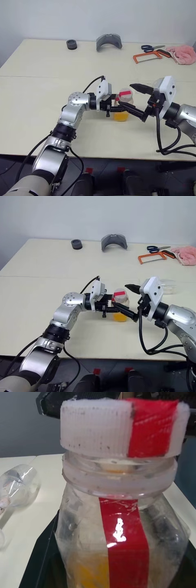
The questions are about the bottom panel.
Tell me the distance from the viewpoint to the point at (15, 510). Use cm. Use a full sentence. Along the camera's viewing axis, the point at (15, 510) is 31.0 centimetres out.
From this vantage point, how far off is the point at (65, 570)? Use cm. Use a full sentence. Relative to the camera, the point at (65, 570) sits at a depth of 6.4 centimetres.
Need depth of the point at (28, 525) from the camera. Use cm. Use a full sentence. The point at (28, 525) has a depth from the camera of 27.2 centimetres.
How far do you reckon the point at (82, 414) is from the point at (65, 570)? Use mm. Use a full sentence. In the real scene, the point at (82, 414) and the point at (65, 570) are separated by 61 millimetres, point to point.
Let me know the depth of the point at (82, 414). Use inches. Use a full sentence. From the lens, the point at (82, 414) is about 2.4 inches away.
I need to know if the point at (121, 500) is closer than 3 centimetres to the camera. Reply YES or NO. NO
